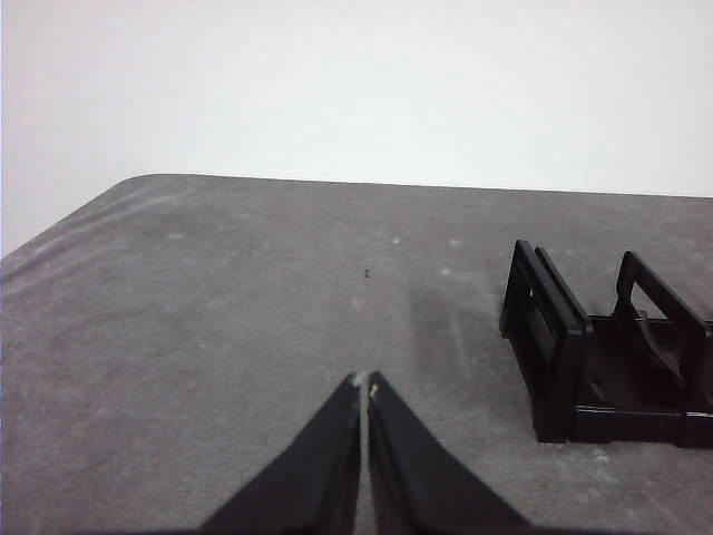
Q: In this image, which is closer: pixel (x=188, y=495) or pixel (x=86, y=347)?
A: Pixel (x=188, y=495)
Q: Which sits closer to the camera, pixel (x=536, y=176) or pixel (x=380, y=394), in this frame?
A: Pixel (x=380, y=394)
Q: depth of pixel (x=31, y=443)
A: 0.29m
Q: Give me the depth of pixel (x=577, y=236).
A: 0.58m
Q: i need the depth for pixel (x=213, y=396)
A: 0.33m
